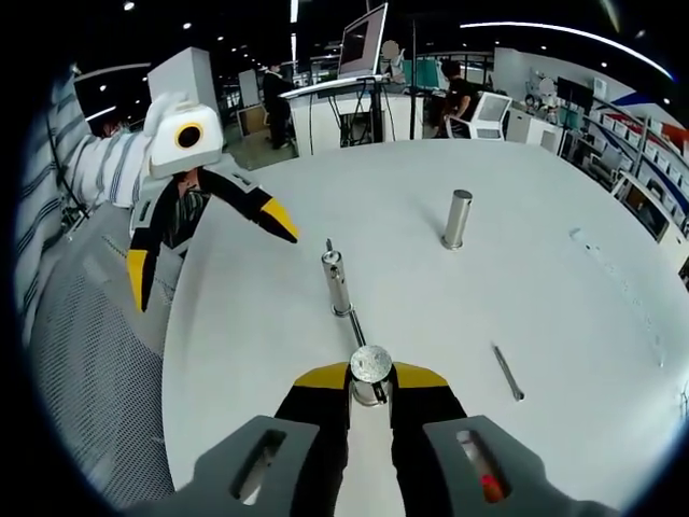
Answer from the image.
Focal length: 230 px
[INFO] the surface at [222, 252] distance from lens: 10.3 inches
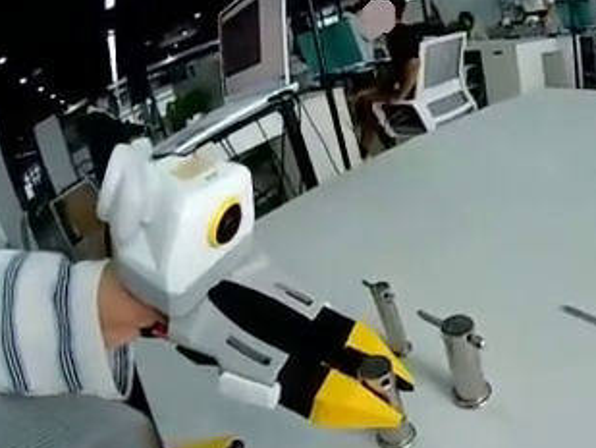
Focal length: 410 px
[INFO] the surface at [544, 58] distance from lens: 123.6 inches
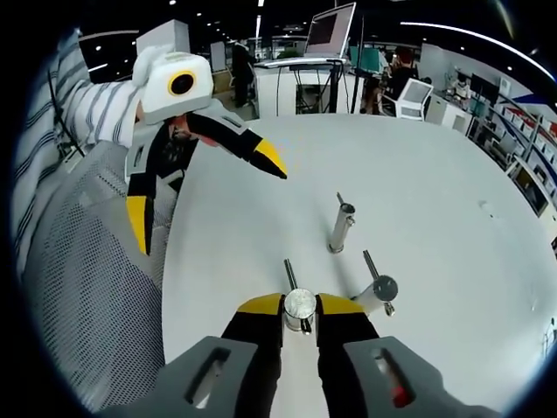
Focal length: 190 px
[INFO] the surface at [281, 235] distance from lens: 8.3 inches
